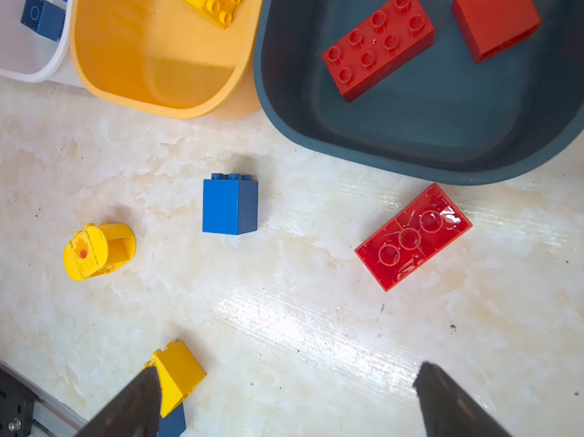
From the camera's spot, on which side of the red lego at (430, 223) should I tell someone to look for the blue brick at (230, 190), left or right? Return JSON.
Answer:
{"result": "left"}
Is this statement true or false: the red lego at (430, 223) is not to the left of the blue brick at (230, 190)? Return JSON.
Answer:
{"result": "true"}
